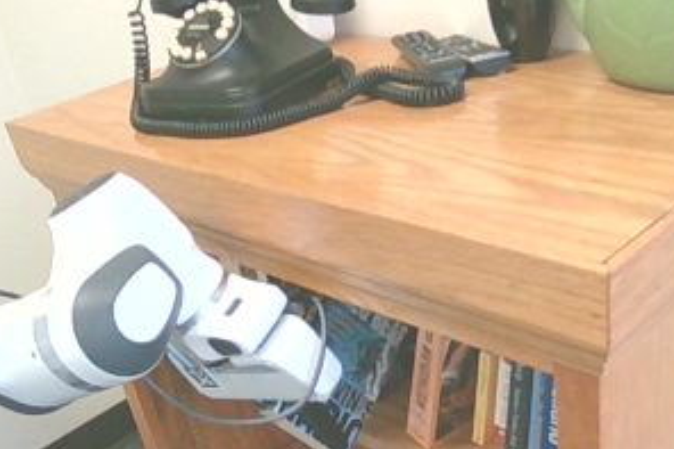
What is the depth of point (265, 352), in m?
0.751
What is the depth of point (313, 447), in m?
0.902
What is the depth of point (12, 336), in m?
0.704
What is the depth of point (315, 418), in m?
0.859
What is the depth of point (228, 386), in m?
0.862
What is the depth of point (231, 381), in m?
0.850
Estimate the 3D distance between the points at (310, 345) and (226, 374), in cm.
11.7
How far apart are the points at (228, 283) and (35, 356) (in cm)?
17.3
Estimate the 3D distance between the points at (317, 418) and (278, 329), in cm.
13.1
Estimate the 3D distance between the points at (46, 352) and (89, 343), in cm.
4.4
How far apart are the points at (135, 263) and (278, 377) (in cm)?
16.4
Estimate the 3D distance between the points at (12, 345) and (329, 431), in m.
0.304
